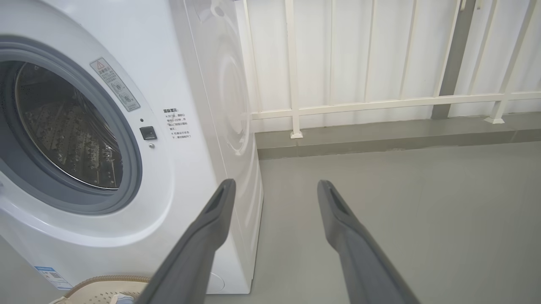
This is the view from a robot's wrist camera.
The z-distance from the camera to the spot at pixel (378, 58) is 1.076 meters.
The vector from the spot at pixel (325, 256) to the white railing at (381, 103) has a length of 0.939 meters.
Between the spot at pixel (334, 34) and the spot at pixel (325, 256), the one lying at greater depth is the spot at pixel (334, 34).
